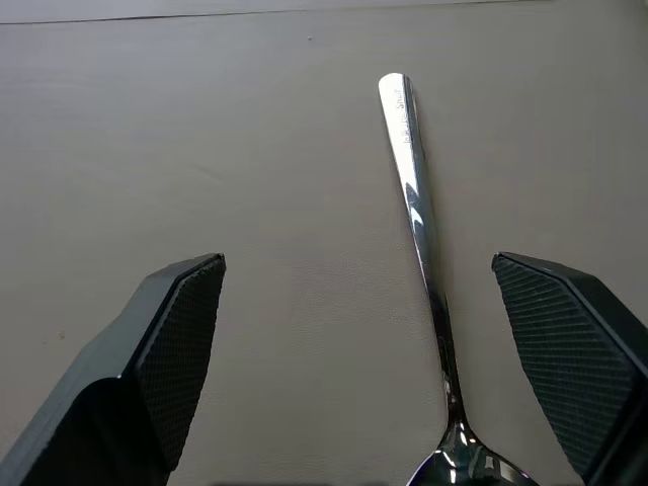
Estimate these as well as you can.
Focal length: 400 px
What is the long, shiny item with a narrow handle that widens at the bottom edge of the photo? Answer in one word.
Spoon
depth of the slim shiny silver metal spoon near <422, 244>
Approx. 5.5 inches
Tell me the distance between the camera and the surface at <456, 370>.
Approx. 4.6 inches
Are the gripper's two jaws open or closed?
Open
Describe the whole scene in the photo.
A shiny metal spoon lies on a plain greyish-beige surface, with its handle pointing away from the camera and its bowl partly cut off at the bottom edge. Two black gripper jaws with ridged inner faces come in from the lower left and right, on either side of the spoon.
